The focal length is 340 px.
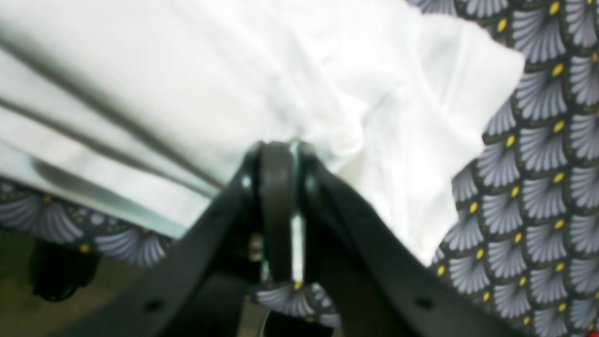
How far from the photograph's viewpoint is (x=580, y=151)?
193 mm

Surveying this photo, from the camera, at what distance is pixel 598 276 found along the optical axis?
217mm

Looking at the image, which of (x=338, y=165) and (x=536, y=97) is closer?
(x=338, y=165)

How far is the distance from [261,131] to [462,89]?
0.318 ft

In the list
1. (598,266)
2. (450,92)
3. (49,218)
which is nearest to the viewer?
(49,218)

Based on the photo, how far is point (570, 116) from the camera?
0.611 feet

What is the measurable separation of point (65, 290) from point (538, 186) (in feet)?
3.25

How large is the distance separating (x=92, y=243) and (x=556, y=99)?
236 millimetres

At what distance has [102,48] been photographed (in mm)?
122

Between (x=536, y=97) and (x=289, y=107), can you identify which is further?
(x=536, y=97)

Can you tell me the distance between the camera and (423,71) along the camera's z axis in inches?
6.12

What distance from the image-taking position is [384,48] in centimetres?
15.1

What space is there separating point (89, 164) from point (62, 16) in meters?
0.05

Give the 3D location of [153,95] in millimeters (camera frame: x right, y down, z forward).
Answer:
(-55, -27, 128)

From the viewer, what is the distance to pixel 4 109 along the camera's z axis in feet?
0.40

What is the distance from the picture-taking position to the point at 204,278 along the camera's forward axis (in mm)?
64

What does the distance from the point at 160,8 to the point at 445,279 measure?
191mm

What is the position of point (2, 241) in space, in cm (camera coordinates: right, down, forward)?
(-71.7, 17.7, 78.5)

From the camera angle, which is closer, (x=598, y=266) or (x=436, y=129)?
(x=436, y=129)

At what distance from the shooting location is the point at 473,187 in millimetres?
183

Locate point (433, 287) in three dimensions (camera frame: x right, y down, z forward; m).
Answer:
(0.025, 0.022, 0.062)

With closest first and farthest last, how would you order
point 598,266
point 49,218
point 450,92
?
point 49,218 → point 450,92 → point 598,266

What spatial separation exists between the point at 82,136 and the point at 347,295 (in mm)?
115
